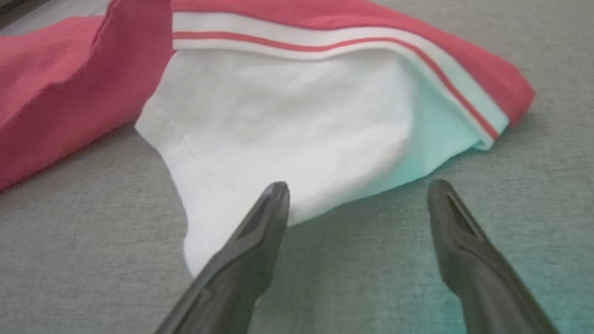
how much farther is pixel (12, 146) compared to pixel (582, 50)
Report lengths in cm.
2.7 cm
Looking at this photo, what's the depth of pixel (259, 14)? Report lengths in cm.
16.2 cm
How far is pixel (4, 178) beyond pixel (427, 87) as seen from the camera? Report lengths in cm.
6.4 cm
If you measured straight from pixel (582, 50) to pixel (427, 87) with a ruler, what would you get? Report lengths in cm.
11.0 cm
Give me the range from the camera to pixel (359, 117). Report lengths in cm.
13.4 cm
